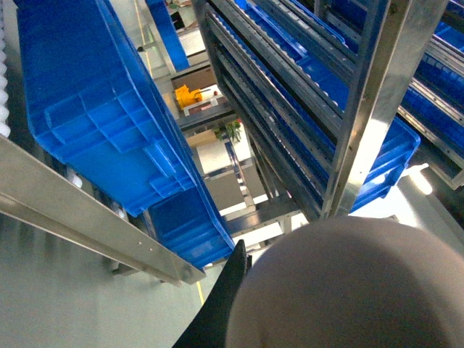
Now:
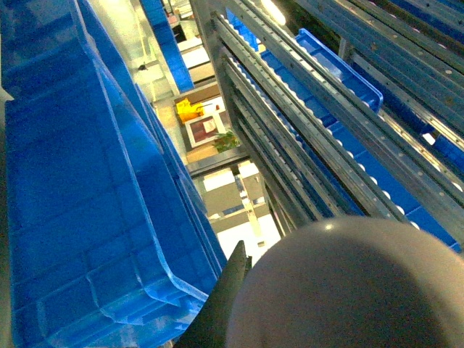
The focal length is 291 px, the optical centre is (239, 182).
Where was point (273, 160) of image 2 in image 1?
[253, 108]
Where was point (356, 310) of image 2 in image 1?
on the gripper
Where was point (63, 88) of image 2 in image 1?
out of view
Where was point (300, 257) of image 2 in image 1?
on the gripper
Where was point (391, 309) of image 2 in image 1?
on the gripper
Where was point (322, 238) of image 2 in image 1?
on the gripper
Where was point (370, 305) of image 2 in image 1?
on the gripper
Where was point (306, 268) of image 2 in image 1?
on the gripper
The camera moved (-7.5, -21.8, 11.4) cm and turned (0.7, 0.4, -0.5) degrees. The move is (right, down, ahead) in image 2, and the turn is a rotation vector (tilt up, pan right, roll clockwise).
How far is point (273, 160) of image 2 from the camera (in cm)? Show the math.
Same point in image 1: (253, 108)
Lens distortion: small
Without the rotation = (253, 108) rotated by (-0.7, -0.4, 0.5) degrees = (252, 112)
Disparity in y = 112 - 160 = -48 px
Pixels from centre = 112 - 182 = -70 px
Depth = (focal length * move down - pixels from centre * move ahead) / disparity = (291 * (-21.8) - (-70) * 11.4) / (-48) = (-6343.8 - (-798)) / (-48) = -5545.8 / (-48) = 115.5 cm
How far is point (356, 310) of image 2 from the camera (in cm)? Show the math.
Same point in image 1: it moves with the camera, so can't triangulate
Depth ≈ 6.2 cm
